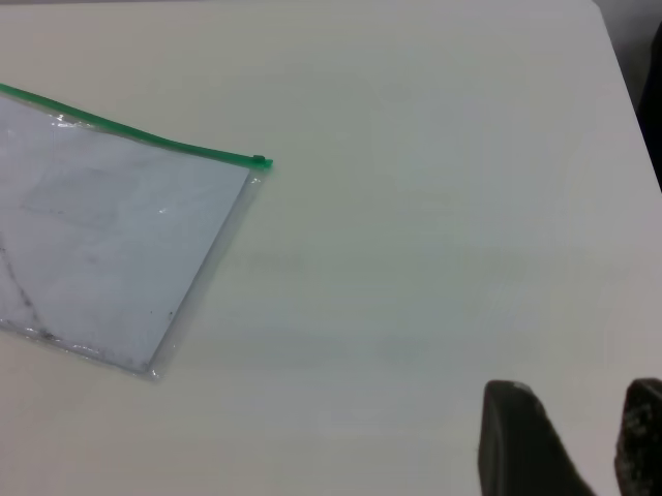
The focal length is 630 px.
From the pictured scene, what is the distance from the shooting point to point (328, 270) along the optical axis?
1.798 ft

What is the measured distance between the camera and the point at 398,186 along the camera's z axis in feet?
1.95

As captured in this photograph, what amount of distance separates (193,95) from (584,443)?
1.616 feet

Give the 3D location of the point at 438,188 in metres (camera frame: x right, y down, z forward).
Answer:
(0.106, -0.061, 0.591)

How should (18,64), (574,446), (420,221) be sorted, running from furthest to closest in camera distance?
(18,64), (420,221), (574,446)

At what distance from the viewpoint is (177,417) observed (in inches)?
19.12

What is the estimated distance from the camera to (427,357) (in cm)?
50.4

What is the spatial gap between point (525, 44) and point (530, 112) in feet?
0.33

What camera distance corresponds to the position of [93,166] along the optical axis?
61.6 cm

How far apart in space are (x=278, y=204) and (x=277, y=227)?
0.088 feet

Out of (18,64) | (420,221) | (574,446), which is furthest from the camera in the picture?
(18,64)

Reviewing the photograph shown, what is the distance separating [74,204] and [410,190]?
314 mm

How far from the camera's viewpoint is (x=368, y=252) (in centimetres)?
55.6

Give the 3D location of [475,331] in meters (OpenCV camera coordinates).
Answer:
(0.122, 0.064, 0.514)

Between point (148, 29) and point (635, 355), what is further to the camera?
point (148, 29)

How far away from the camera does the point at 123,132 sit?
0.64 metres

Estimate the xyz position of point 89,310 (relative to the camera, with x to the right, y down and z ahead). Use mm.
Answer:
(-199, 48, 534)

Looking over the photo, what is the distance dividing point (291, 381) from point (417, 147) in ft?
0.87

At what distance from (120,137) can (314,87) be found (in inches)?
8.11

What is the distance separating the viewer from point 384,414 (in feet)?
1.58

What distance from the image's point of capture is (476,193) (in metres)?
0.59

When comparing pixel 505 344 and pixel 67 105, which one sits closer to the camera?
pixel 505 344

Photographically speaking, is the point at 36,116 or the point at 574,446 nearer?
the point at 574,446
